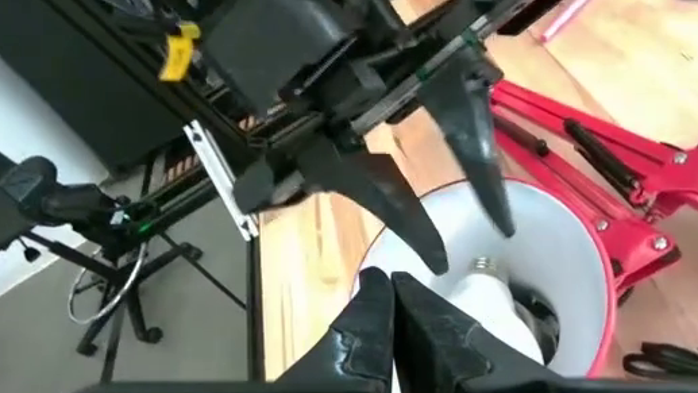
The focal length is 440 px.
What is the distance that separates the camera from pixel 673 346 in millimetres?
241

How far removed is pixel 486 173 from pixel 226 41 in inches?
4.50

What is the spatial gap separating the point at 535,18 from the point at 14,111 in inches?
117.00

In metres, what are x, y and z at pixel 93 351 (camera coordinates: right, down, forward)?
(-1.148, 0.698, 1.920)

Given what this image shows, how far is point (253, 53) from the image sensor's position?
6.00 inches

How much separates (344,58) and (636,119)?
10.87 inches

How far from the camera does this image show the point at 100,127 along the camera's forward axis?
2680mm

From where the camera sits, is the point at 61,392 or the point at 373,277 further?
the point at 61,392

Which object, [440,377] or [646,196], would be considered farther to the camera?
[646,196]

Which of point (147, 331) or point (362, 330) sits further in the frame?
point (147, 331)

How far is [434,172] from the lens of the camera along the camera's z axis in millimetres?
424

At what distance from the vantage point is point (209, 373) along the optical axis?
4.865 feet

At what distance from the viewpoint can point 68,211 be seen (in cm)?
57.4

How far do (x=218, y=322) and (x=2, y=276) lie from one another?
2130 mm

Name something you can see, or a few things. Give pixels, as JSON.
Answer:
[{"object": "lightbulb", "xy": [494, 301]}, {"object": "lamp shade", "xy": [582, 284]}]

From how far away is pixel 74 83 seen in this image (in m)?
2.438

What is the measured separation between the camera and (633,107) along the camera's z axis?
350 millimetres

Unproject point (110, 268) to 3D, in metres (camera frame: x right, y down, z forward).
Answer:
(-1.072, 0.322, 1.936)
